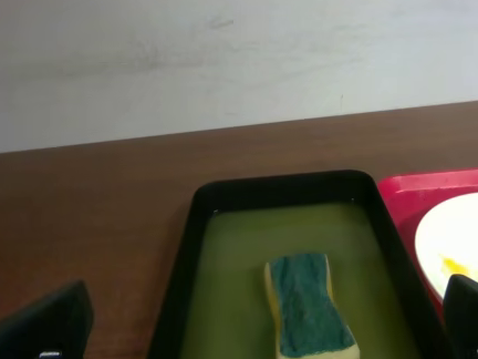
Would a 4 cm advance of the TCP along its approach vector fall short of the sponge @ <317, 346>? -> Yep
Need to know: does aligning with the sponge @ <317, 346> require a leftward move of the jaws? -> Nope
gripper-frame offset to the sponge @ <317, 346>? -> 3.1 cm right, then 13.0 cm down, then 8.6 cm forward
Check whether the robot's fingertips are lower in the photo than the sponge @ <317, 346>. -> Nope
